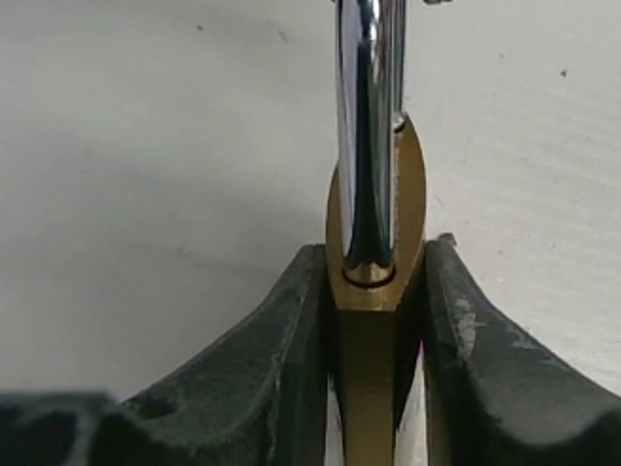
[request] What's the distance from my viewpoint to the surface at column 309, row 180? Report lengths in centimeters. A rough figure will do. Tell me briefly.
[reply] Depth: 20 cm.
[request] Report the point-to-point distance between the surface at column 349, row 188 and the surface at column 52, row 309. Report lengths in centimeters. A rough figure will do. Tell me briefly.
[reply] Estimated: 11 cm.
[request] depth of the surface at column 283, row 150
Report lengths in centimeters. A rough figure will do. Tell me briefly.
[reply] Around 21 cm.
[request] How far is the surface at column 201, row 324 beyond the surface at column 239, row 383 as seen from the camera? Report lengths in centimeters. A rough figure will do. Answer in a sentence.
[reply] It's 10 cm farther away.
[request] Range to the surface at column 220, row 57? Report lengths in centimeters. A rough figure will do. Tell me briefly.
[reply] Depth: 22 cm.
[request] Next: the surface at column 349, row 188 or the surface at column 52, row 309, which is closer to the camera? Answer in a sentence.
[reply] The surface at column 349, row 188 is in front.
